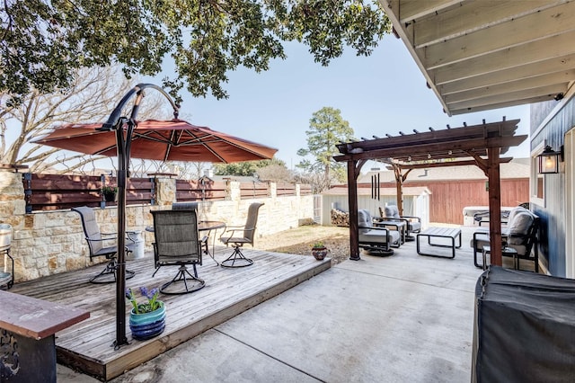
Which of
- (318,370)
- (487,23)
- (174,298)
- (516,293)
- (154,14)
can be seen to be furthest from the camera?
(154,14)

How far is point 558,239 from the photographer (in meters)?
3.59

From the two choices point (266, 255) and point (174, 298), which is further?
point (266, 255)

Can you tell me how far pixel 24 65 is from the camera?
396cm

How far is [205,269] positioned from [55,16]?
14.7ft

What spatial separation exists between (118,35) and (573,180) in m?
6.36

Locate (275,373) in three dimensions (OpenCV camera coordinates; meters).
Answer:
(-0.10, 1.46, 2.11)

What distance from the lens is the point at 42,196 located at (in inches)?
161

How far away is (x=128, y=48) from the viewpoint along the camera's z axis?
13.4ft

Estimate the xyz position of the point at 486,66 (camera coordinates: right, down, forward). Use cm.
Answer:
(178, -112, 235)

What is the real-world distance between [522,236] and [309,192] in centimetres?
946

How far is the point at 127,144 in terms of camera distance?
2191 mm

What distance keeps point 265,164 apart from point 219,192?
668 inches

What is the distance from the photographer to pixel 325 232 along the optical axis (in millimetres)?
10680

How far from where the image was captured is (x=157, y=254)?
11.3ft

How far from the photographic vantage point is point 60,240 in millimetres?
4250

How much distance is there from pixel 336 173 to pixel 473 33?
63.9ft

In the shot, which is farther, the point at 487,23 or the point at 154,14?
the point at 154,14

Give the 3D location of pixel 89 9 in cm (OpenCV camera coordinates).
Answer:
(-287, -264, 381)

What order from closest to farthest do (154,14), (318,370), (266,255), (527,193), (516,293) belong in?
(516,293), (318,370), (154,14), (266,255), (527,193)

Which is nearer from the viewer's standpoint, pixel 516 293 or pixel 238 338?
pixel 516 293

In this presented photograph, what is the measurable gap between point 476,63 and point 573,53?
662 millimetres

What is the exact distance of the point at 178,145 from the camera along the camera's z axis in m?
4.25
